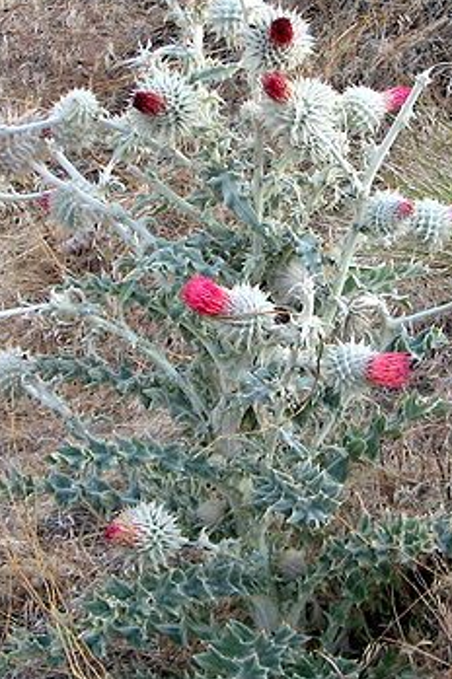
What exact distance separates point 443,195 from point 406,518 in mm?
1512

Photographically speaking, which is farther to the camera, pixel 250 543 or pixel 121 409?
pixel 121 409

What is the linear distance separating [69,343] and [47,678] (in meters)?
1.47

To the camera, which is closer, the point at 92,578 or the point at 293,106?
the point at 293,106

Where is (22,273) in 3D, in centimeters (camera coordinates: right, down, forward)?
(-59, -19, 500)

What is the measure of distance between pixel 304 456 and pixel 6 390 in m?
0.54

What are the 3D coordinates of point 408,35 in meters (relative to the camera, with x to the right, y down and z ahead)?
(0.57, -0.94, 5.34)

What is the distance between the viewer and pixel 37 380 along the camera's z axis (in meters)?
3.00

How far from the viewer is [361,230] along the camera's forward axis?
2852mm

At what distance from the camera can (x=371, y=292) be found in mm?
2917

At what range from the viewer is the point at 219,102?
2.85 meters

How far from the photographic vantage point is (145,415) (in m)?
4.15

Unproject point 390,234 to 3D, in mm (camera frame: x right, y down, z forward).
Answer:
(270, -172, 2830)

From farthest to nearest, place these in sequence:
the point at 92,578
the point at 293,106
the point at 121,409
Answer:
the point at 121,409 → the point at 92,578 → the point at 293,106

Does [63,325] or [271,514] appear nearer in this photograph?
[271,514]

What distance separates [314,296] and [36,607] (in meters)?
1.07

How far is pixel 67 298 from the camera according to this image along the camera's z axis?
9.34 feet

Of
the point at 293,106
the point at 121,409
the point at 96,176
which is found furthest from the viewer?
the point at 96,176

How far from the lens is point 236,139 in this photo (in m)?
2.89

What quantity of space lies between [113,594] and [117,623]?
0.07 m

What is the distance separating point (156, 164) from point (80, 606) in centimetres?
78

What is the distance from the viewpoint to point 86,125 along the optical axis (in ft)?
9.02

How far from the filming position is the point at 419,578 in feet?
10.2
